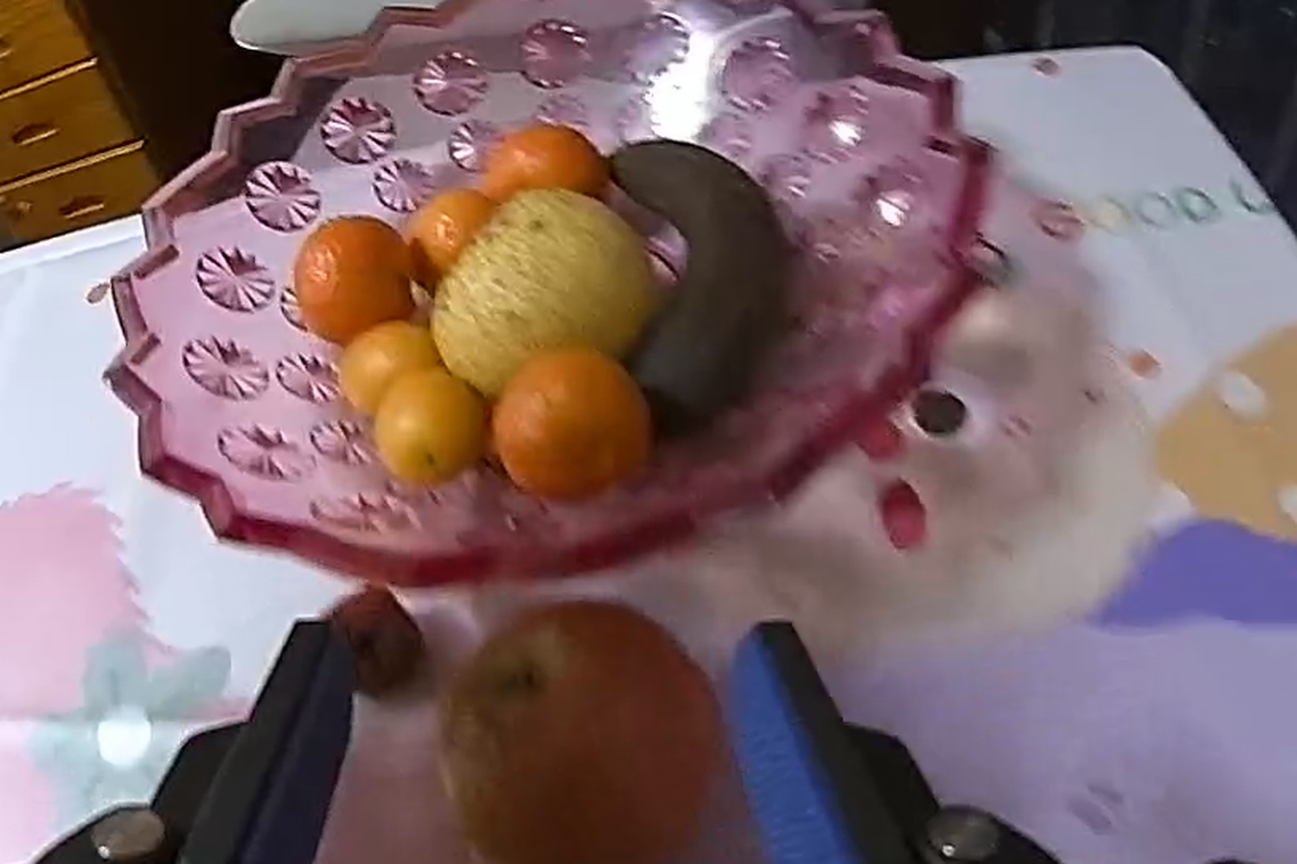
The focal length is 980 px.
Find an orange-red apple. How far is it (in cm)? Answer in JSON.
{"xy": [579, 738], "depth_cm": 19.1}
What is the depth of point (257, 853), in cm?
7.4
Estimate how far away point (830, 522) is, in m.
0.270
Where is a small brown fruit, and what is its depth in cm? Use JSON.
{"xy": [380, 643], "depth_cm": 25.3}
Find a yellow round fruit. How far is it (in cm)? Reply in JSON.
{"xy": [539, 292], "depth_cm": 26.3}
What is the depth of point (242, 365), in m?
0.304
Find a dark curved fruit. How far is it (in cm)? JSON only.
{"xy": [714, 284], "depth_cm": 28.2}
